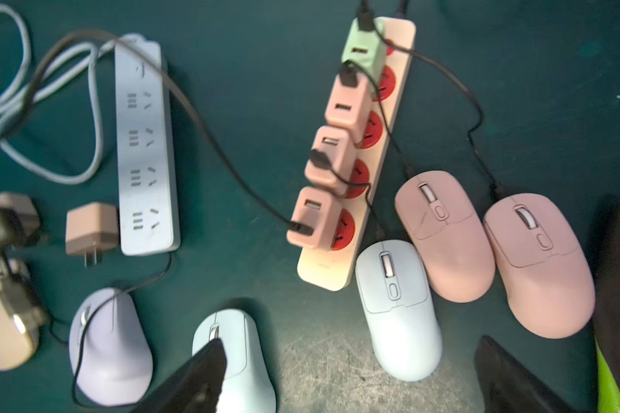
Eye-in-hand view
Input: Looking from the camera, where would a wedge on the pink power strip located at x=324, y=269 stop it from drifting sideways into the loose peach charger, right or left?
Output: Left
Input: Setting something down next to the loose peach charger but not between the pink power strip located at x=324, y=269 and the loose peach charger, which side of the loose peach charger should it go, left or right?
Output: Left
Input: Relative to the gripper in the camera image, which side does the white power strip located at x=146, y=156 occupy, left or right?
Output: Left
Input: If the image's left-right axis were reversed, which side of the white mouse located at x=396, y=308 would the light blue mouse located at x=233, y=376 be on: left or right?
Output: Right
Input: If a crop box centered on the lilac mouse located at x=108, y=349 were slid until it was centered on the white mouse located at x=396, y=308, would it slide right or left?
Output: Right
